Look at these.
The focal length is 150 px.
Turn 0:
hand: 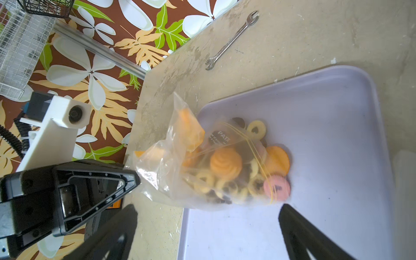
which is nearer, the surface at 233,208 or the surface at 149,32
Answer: The surface at 233,208.
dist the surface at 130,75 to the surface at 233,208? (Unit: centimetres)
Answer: 75.6 cm.
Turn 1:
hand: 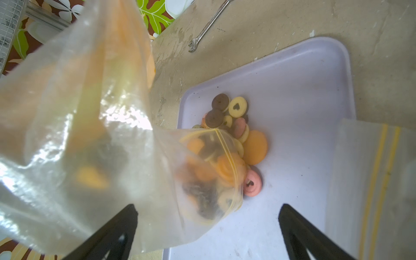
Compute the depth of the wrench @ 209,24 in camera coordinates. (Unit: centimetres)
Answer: 31.9 cm.
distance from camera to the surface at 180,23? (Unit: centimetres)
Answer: 42.1 cm.
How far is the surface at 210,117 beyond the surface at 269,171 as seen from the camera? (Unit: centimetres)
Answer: 5.2 cm.
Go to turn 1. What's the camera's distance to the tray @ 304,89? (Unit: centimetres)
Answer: 17.0 cm.
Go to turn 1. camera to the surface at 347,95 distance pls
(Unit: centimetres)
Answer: 14.2 cm.
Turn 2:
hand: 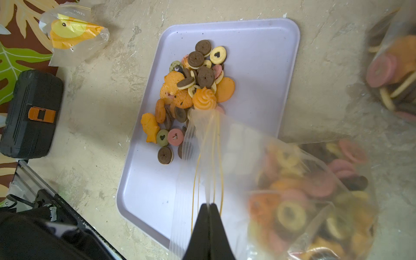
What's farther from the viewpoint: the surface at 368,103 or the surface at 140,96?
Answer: The surface at 140,96.
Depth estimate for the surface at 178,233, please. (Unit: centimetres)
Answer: 24.7 cm.
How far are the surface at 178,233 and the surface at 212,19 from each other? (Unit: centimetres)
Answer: 37.5 cm.
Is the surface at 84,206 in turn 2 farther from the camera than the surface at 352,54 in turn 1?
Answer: Yes.
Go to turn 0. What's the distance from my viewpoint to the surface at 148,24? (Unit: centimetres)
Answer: 50.3 cm.
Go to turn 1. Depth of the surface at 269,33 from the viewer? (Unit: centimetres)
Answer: 21.8 cm.
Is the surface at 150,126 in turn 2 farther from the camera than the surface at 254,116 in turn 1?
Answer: Yes.
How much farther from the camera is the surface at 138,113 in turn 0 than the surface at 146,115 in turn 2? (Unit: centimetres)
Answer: 35.1 cm.
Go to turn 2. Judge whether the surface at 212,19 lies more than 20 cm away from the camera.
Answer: Yes.
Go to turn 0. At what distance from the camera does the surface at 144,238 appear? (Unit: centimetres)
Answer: 37.8 cm.
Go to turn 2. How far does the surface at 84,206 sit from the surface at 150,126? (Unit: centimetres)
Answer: 27.1 cm.
